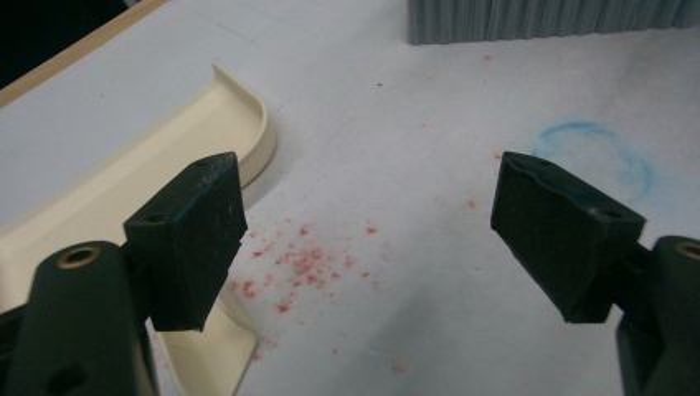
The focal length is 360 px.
From the viewpoint of this photo, the point at column 522, row 76 is 19.1 cm away.
From the viewpoint of this photo, the dustpan at column 165, row 155 is 22.3 cm away.
From the viewpoint of this photo, the point at column 543, row 61 is 19.3 cm away.
From the viewpoint of this photo, the point at column 416, row 167 is 17.5 cm away.
From the viewpoint of this photo, the point at column 469, row 312 is 13.4 cm away.
